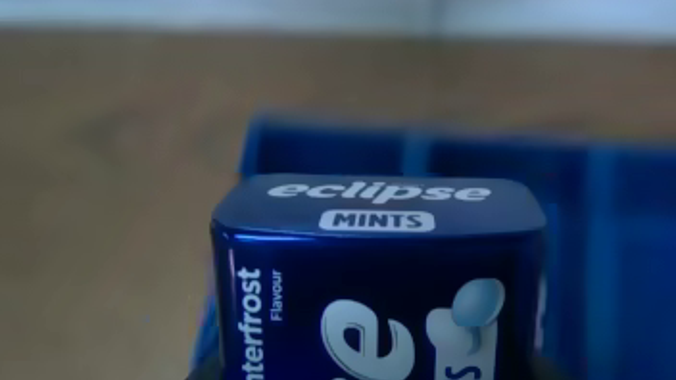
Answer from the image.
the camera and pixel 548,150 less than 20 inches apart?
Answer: yes
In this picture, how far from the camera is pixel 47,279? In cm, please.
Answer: Its depth is about 46.0 centimetres.
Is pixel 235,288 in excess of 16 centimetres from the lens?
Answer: no
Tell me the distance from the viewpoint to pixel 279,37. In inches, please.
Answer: I'd say 20.0 inches.
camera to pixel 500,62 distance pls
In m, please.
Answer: 0.459 metres from the camera.
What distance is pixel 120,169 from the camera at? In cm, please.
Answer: Depth: 48.9 centimetres.
